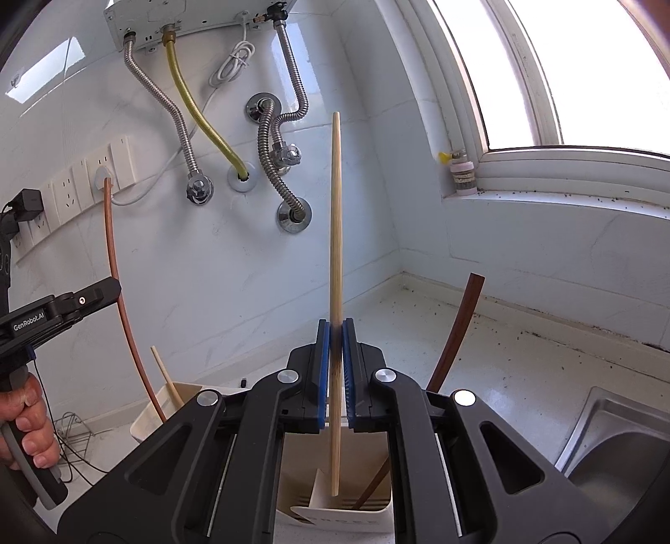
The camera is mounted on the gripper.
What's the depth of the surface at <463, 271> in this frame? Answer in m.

It's roughly 0.443 metres from the lens.

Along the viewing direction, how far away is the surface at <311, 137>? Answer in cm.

Estimated at 44.4 centimetres.

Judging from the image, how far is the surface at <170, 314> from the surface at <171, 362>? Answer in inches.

It comes to 3.9 inches.

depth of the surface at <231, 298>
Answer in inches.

Maybe 17.0 inches.

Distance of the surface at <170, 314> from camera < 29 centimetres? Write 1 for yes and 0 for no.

0

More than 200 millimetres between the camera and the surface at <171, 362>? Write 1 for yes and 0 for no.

1

